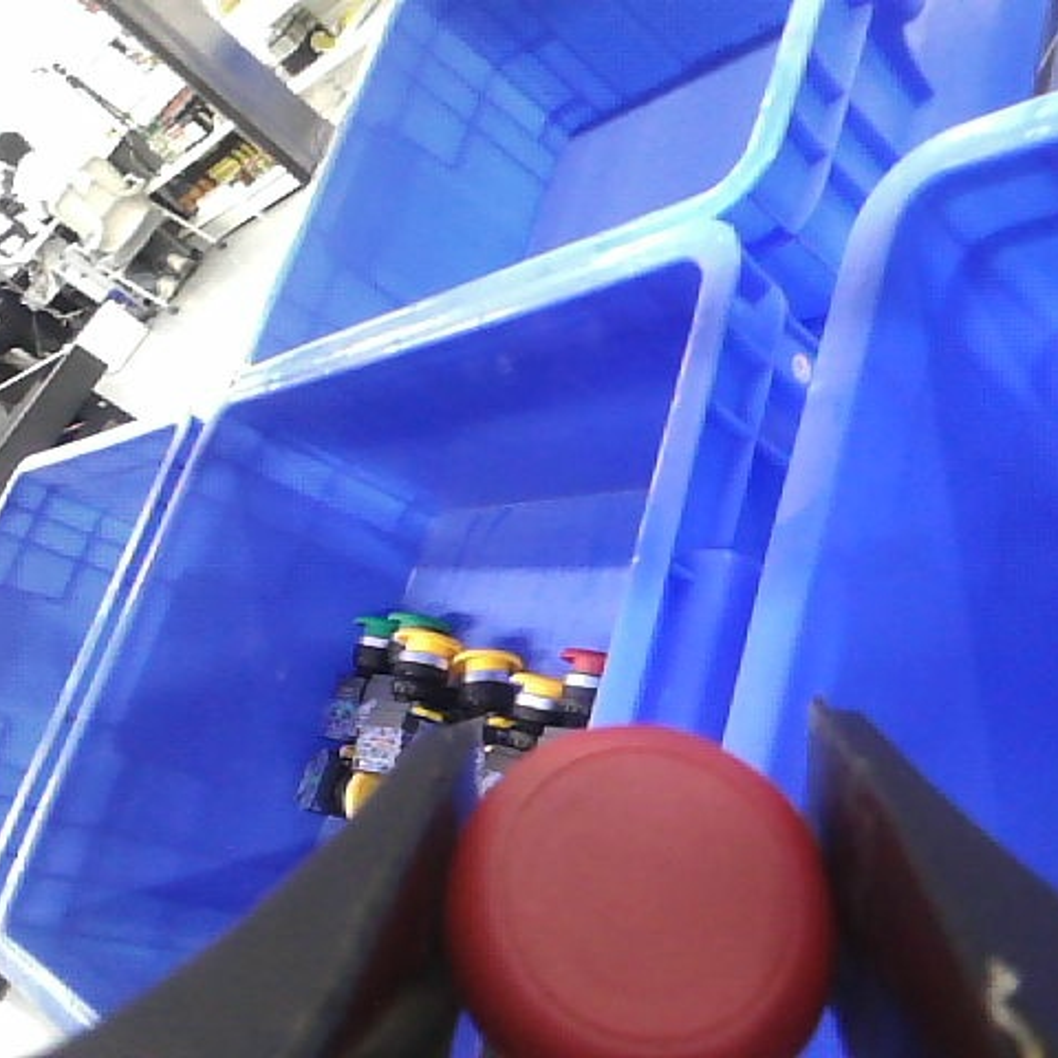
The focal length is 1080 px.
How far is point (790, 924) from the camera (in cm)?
9.9
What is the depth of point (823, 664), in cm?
27.1
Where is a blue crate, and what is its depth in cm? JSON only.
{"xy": [1052, 556], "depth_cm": 35.2}
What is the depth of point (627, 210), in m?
0.731
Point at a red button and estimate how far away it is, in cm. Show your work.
Position in the image: (640, 913)
Opposite edges: (450, 892), (827, 892)
Span in the image = 827 − 450 = 377 px
Real span ≈ 3.5 cm
Depth = focal length × real span / span in the image = 1080 × 3.5 / 377 = 10.0 cm
